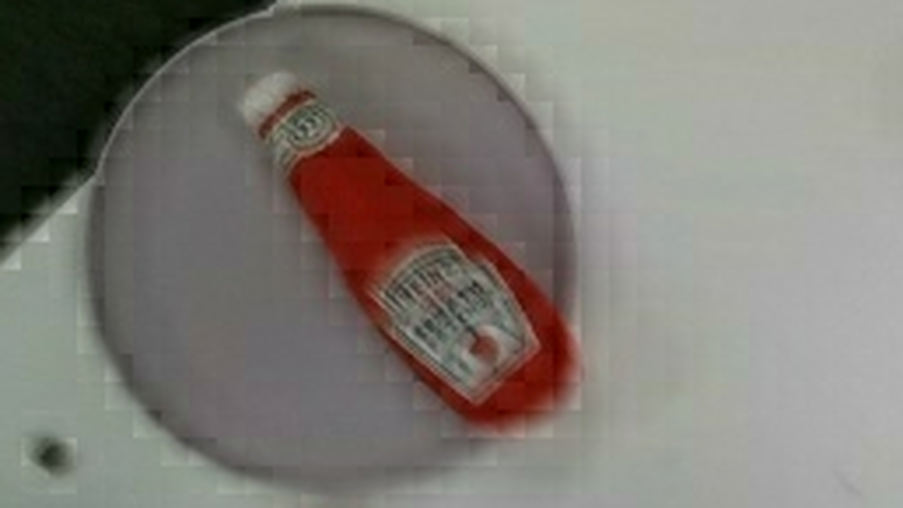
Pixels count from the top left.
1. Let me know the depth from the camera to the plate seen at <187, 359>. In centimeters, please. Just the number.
54.9
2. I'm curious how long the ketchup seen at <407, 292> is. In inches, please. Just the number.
8.5
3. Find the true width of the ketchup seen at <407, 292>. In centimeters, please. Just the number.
6.2
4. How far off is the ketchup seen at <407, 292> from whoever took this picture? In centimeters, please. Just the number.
52.5
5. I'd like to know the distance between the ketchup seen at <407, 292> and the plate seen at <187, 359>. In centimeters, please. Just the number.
12.3
